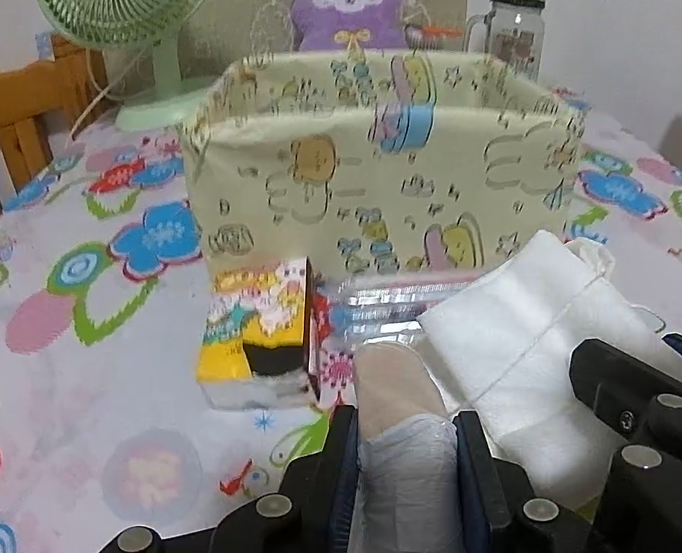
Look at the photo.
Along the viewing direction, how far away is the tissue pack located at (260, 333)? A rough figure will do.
About 0.19 m
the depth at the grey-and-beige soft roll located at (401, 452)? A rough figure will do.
About 0.10 m
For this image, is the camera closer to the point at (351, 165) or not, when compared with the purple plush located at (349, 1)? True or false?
True
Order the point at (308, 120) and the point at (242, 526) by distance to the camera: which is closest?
The point at (242, 526)
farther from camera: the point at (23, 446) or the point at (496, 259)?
The point at (496, 259)
